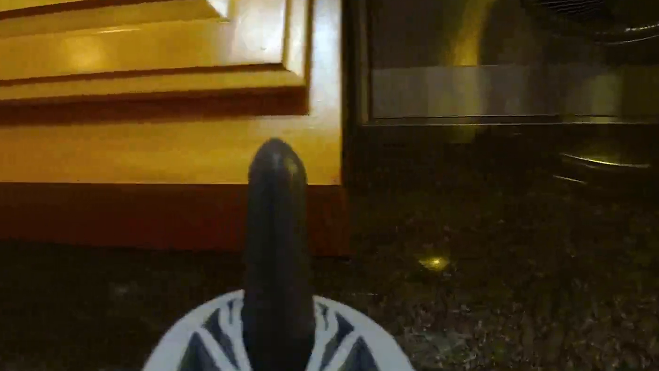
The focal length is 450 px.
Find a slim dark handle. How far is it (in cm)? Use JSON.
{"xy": [279, 310], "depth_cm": 9.9}
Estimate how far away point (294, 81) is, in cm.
28.8
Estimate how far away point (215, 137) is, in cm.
30.4
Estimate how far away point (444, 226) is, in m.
0.529
